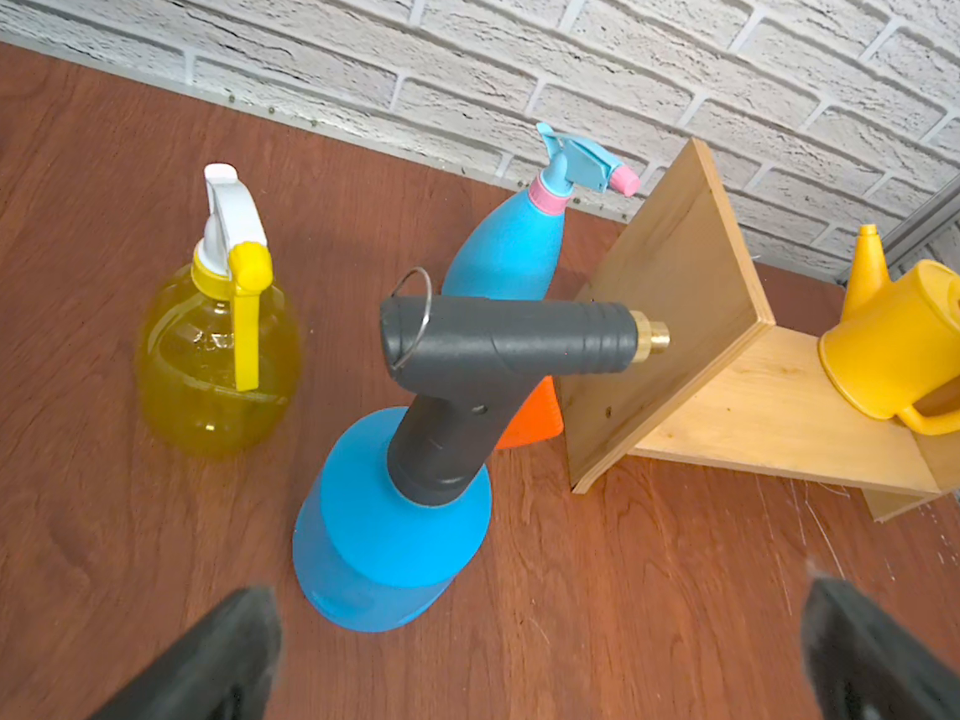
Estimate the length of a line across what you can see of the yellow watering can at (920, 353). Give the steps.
Physical span ≈ 13.5 cm
Edge pixels: (897, 416), (951, 270)
Span in pixels = sqrt((951 - 897)^2 + (416 - 270)^2) = 156 px
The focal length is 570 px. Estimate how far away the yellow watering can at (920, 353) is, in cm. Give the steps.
Depth = focal length * physical span / span in pixels = 570 * 13.5 / 156 = 49.3 cm
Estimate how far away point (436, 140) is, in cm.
61.9
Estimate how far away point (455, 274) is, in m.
0.478
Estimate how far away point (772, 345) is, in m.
0.534
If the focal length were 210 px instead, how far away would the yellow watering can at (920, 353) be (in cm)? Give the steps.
Depth = focal length * physical span / span in pixels = 210 * 13.5 / 156 = 18.2 cm
